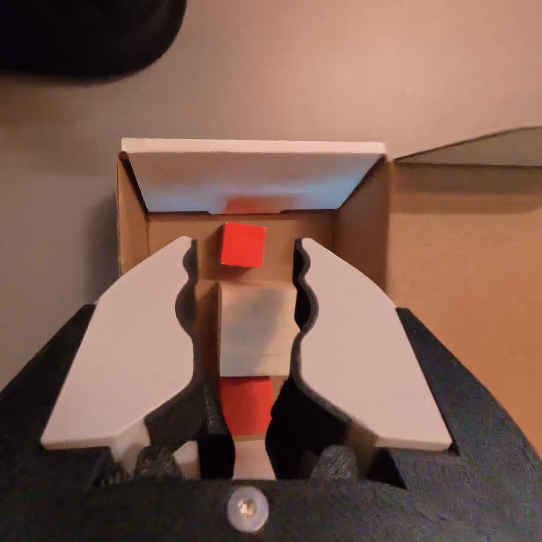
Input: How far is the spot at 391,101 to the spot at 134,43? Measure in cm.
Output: 13.7 cm.
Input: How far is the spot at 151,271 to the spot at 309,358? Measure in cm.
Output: 5.4 cm.
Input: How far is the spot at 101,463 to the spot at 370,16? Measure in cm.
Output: 23.2 cm.
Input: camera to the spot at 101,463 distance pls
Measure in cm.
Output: 5.9 cm.
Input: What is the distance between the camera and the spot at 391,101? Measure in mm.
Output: 200 mm.
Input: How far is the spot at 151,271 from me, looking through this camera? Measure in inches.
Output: 4.1 in.
